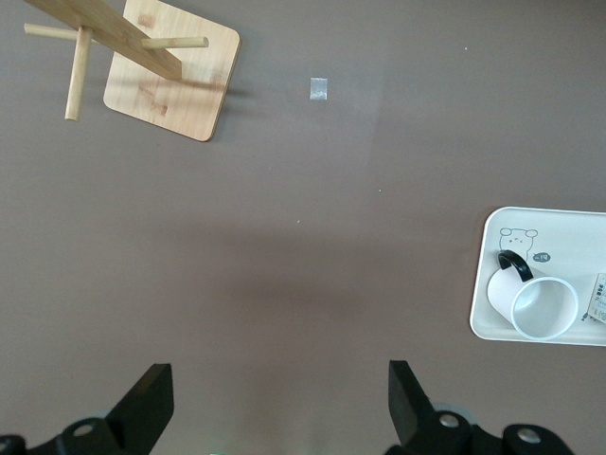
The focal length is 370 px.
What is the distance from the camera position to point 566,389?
0.62 meters

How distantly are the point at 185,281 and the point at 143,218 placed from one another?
0.378 feet

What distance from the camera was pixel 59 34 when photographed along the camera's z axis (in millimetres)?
362

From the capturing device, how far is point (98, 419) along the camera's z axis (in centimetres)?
11.0

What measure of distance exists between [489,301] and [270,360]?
1.201 ft

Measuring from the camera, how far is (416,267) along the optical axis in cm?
57.5

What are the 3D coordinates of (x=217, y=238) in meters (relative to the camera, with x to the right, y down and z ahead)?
(-0.136, 0.010, 0.565)

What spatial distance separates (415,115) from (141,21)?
40.3 centimetres

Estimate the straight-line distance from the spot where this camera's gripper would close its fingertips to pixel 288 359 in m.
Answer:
0.47

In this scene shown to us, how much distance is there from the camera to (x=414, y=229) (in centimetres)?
56.4

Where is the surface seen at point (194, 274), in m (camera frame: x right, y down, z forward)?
(-0.175, 0.067, 0.576)

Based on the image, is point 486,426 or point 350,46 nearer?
point 350,46

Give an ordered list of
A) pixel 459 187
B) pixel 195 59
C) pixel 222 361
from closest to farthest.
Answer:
pixel 195 59 < pixel 459 187 < pixel 222 361

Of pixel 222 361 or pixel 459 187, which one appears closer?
pixel 459 187

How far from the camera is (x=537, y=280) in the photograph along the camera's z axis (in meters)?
0.49

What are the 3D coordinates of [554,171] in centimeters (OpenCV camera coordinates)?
(37.4, -9.1, 54.7)

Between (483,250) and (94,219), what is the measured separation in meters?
0.60

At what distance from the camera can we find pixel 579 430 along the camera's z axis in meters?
0.63

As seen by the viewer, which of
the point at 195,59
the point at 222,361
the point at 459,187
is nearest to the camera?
the point at 195,59

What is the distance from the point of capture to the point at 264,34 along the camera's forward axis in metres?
0.51

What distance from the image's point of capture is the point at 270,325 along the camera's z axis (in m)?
0.59

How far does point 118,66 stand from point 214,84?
136 millimetres

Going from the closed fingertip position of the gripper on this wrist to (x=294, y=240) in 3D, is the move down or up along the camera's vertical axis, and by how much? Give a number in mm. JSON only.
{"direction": "up", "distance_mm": 49}

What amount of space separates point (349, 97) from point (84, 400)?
2.157ft

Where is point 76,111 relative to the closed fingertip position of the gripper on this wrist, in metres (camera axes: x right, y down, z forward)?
(-0.176, -0.160, 0.130)

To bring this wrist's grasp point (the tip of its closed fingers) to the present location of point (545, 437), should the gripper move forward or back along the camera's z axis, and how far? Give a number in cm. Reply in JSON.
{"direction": "back", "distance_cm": 7.1}

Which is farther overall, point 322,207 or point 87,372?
point 87,372
